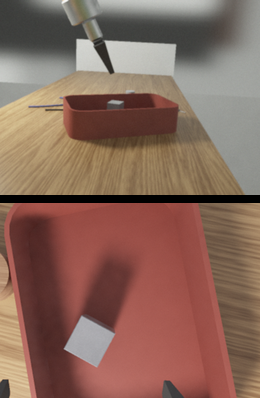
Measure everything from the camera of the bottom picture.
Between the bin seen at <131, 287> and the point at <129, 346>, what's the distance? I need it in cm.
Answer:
6.0
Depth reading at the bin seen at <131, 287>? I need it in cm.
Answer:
30.1
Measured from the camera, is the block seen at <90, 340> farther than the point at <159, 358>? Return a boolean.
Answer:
False
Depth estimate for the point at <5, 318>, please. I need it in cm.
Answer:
29.4
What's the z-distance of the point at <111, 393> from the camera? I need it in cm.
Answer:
29.7
